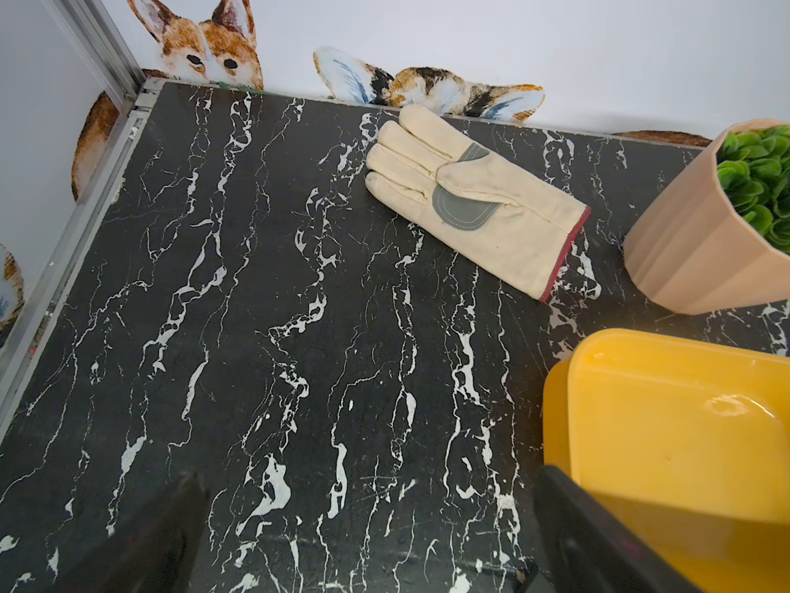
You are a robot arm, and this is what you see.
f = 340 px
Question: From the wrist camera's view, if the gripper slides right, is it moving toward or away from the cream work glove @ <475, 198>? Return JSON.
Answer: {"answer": "toward"}

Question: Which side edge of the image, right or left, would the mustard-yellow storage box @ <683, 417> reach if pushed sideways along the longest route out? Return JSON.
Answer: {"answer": "left"}

